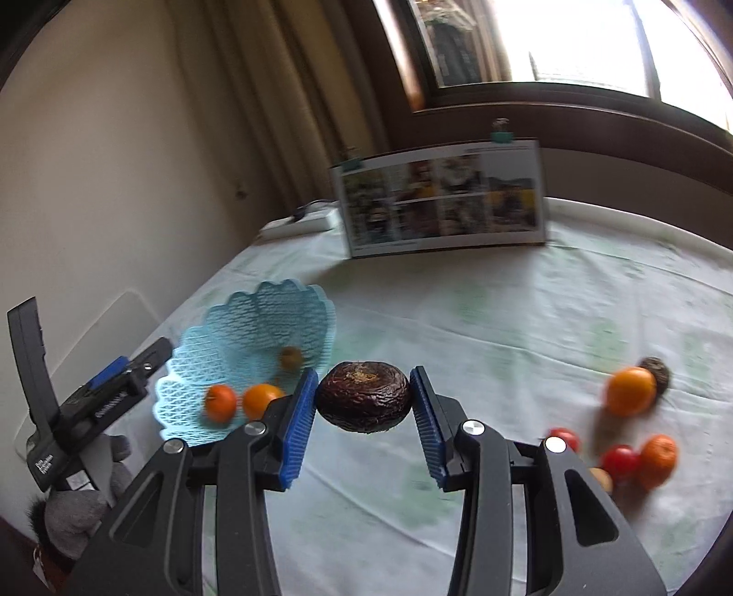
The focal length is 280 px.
The depth of the spot at x=172, y=280 minus the depth of the spot at x=574, y=281 comes out to 47 centimeters.
Checking the spot at x=513, y=371 against the spot at x=410, y=358, the one with less depth is the spot at x=513, y=371.
The distance from the camera to the spot at x=393, y=125 is 72 centimeters.
Relative to the spot at x=207, y=515, the spot at x=283, y=150 is further back by 63 centimeters.
